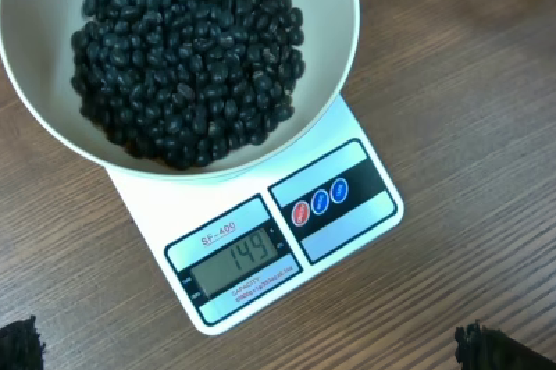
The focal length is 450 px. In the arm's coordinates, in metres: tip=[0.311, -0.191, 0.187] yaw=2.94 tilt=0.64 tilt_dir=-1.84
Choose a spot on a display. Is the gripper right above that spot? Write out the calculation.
Display: at (249, 252)
Spot straight below the gripper: (243, 299)
Error right in the image ≈ 0.003 m
Error up in the image ≈ 0.029 m
Image right, in the arm's axes = (cos(yaw), sin(yaw)) = (cos(2.94), sin(2.94)) = (-0.980, 0.200)
Image up, in the arm's axes = (-sin(yaw), cos(yaw)) = (-0.200, -0.980)
Move = error right * image right + error up * image up = 0.003 * (-0.980, 0.200) + 0.029 * (-0.200, -0.980) = (-0.009, -0.028) m
New position = tip + move = (0.311, -0.191) + (-0.009, -0.028) = (0.302, -0.219) m
Length of the move = sqrt((-0.009)^2 + (-0.028)^2) = 0.029 m
Lined up (within 0.02 m)? 0.029 >= 0.02, so no
